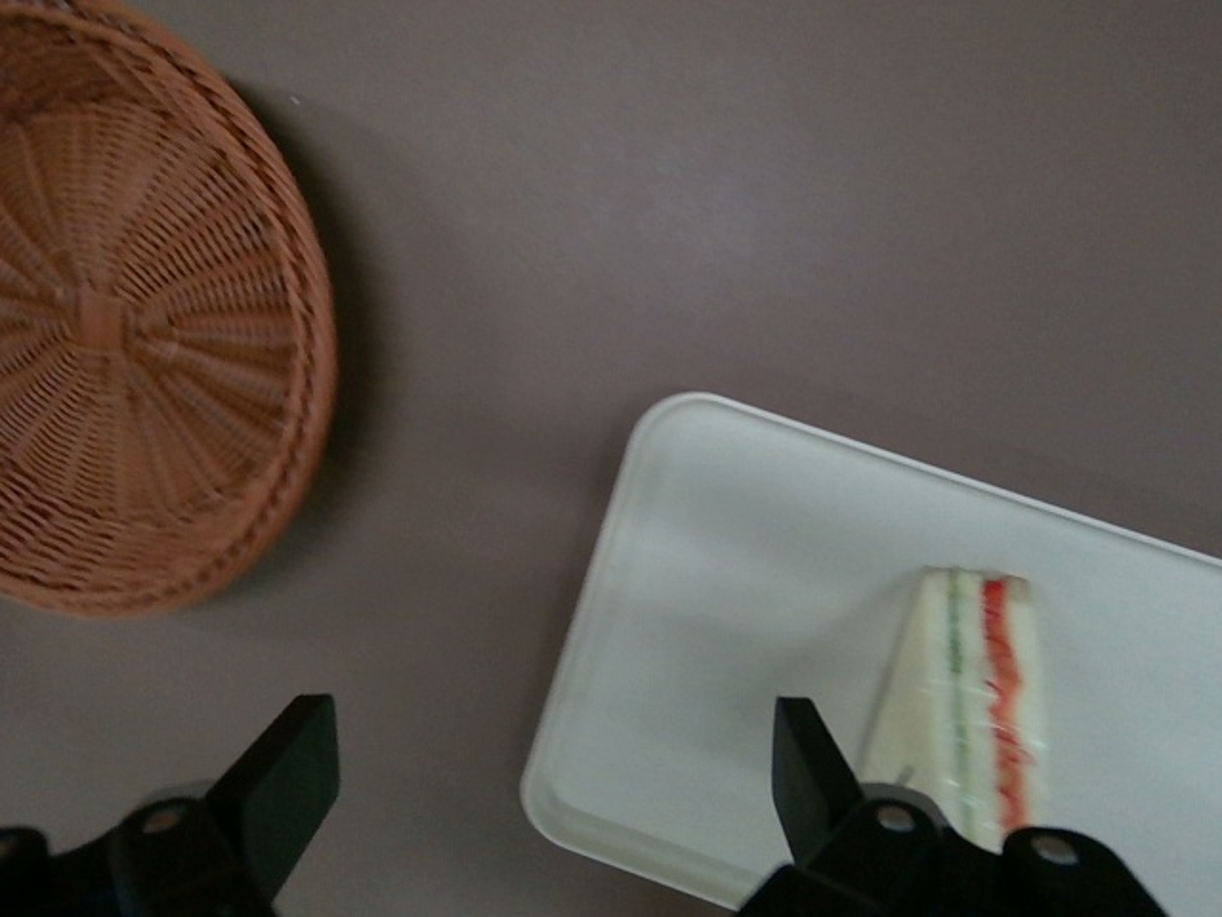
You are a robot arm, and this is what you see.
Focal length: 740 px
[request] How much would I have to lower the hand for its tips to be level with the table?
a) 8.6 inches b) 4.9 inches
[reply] a
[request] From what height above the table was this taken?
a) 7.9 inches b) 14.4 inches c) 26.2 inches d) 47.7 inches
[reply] b
